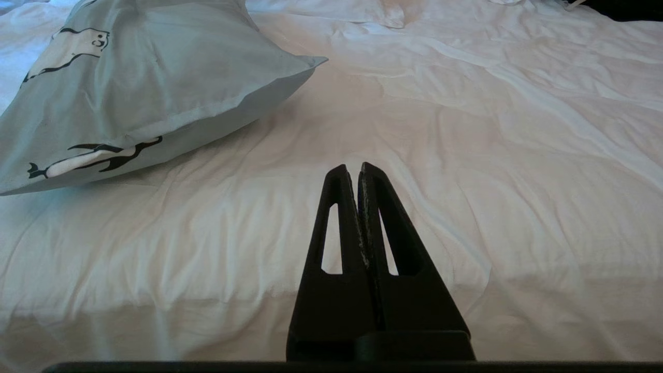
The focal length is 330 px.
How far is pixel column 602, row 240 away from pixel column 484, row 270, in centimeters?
13.2 centimetres
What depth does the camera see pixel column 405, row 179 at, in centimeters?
40.6 centimetres
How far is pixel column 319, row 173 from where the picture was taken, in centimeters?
41.1 centimetres
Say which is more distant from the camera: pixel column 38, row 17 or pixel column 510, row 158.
Pixel column 38, row 17
